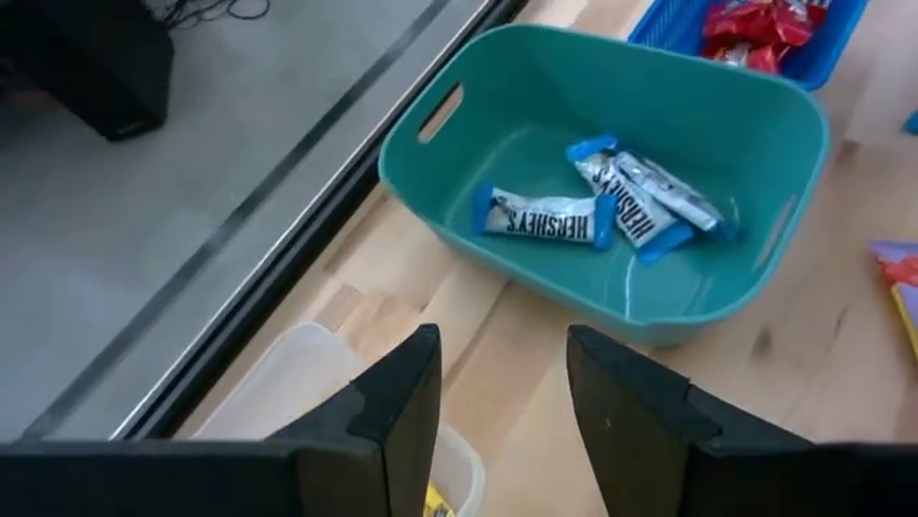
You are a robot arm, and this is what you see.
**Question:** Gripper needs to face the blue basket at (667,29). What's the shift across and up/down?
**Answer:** Right by 13.5 centimeters; up by 10.0 centimeters.

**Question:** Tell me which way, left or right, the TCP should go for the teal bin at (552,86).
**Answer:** Right.

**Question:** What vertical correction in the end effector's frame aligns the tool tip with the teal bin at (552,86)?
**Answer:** Up by 6.0 centimeters.

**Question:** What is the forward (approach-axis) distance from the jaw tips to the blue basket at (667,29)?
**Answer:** Approx. 27.1 centimeters.

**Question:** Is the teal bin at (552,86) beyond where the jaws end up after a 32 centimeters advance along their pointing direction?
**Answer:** No.

